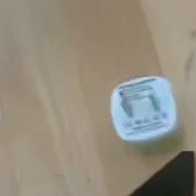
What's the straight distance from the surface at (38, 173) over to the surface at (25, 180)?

~0.7 centimeters

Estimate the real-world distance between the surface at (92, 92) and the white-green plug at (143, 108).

~5.3 centimeters

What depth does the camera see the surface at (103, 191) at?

~20.5 centimeters

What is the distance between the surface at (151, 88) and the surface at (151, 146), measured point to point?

~4.0 centimeters

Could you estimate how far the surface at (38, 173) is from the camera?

~21.8 centimeters

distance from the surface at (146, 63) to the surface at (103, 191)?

~7.5 centimeters

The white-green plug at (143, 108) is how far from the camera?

~17.8 centimeters

